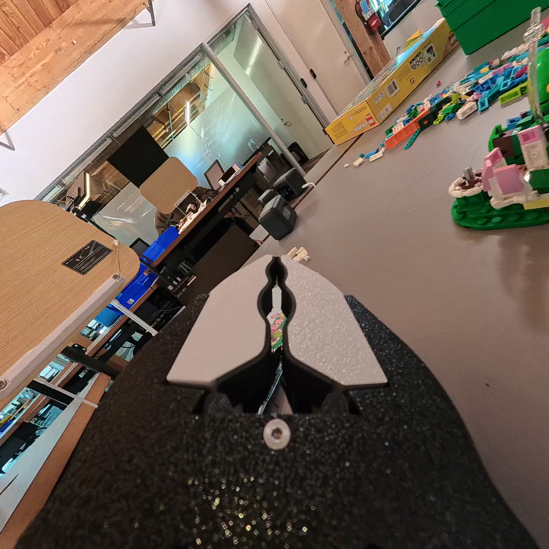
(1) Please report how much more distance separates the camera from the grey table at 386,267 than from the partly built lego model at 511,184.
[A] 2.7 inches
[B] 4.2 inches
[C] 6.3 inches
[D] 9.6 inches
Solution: [A]
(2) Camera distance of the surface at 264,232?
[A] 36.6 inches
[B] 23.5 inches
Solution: [B]
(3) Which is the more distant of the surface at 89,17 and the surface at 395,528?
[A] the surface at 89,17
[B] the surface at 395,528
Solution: [A]
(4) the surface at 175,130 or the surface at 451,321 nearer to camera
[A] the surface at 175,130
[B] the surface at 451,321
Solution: [B]
